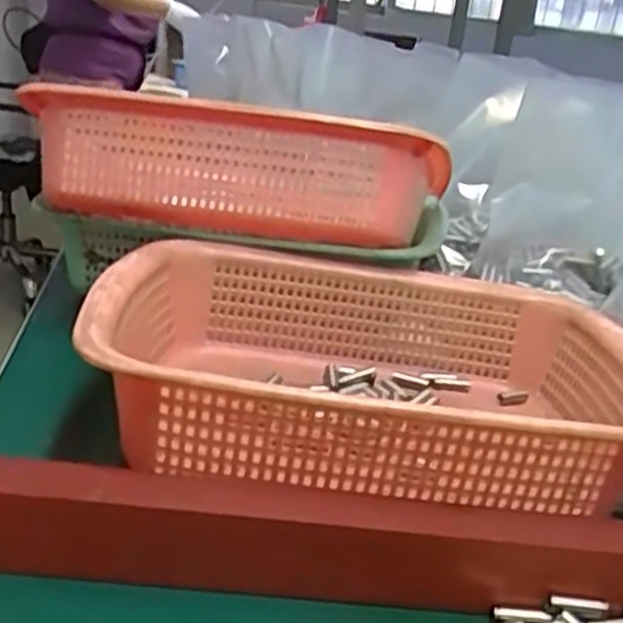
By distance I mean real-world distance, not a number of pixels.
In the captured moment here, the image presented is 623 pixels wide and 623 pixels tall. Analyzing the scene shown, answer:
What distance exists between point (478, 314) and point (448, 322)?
0.02m

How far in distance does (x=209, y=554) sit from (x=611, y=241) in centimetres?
35.6

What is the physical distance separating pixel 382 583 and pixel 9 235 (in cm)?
265.1

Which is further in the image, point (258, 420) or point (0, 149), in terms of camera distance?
point (0, 149)

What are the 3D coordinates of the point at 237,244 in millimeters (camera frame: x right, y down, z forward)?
(-49, -44, 534)

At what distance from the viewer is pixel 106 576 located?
32.4cm

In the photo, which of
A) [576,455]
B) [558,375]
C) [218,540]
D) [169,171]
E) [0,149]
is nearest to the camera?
[218,540]

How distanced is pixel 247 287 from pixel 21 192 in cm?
237.5

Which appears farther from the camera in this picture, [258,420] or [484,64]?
[484,64]

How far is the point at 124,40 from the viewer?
232.7 cm

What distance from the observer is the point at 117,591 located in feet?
1.06

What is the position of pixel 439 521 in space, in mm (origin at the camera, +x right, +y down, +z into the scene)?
(53, 86, 325)

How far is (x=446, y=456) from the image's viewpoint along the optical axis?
35.4cm

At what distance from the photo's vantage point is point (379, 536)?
319mm

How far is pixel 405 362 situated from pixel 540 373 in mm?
91

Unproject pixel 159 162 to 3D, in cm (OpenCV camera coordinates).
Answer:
(-14.6, -14.4, 78.1)

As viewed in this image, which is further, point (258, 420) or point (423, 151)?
point (423, 151)

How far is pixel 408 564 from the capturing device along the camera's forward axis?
32.4 cm

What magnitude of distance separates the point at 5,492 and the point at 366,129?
0.31 metres

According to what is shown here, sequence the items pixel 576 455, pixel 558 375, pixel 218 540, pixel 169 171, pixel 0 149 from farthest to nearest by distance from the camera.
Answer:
pixel 0 149 > pixel 169 171 > pixel 558 375 > pixel 576 455 > pixel 218 540

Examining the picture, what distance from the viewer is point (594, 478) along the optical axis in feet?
1.19

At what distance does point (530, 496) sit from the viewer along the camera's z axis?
365 mm

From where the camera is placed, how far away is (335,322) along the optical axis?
53.9 centimetres
